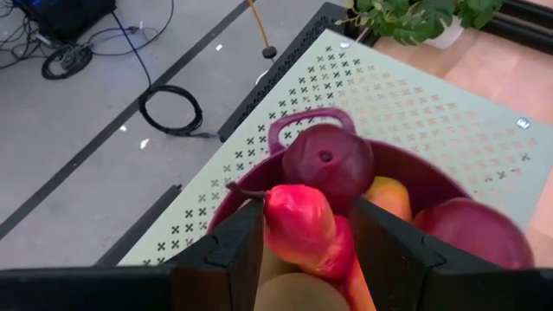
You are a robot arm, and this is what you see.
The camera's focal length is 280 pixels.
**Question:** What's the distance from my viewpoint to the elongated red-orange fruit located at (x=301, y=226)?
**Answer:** About 102 mm.

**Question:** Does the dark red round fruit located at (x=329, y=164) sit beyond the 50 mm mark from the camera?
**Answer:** Yes.

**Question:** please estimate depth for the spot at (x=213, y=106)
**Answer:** About 1516 mm.

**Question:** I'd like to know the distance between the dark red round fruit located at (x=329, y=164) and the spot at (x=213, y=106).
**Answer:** About 1467 mm.

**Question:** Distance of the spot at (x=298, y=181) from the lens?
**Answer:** About 127 mm.

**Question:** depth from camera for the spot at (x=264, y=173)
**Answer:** About 162 mm.

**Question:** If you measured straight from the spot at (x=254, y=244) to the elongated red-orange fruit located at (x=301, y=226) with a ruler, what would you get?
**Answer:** About 24 mm.

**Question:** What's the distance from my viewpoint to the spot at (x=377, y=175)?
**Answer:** About 163 mm.

